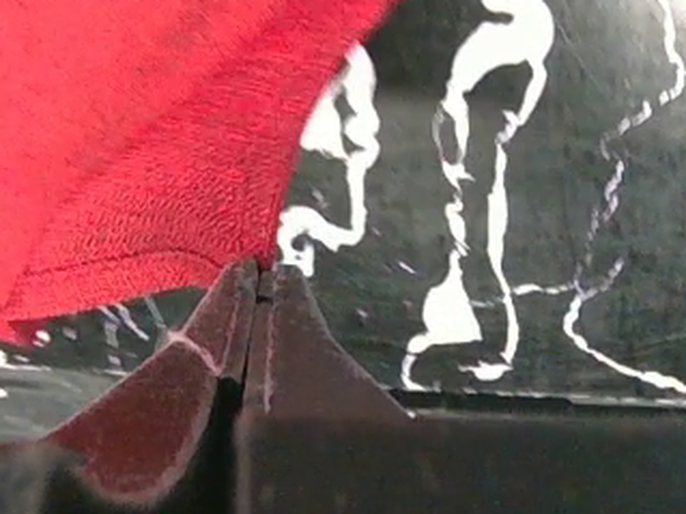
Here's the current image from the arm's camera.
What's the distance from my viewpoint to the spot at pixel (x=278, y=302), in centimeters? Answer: Roughly 12.4cm from the viewpoint.
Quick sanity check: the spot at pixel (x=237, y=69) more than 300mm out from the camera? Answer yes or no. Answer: No.
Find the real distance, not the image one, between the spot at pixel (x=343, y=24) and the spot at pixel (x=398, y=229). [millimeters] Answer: approx 54mm
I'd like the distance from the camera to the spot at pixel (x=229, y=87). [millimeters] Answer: Its depth is about 215mm.
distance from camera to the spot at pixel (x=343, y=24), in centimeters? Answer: The spot at pixel (x=343, y=24) sits about 20.5cm away.
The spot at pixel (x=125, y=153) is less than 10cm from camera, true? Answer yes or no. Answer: No.
